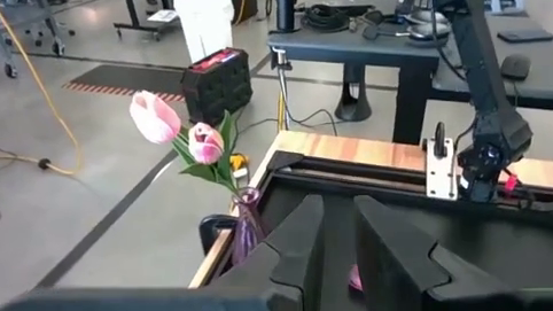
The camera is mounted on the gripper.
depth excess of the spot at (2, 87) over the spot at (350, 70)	1.0 m
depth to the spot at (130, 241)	1.8 m
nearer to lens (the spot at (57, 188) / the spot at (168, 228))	The spot at (168, 228)
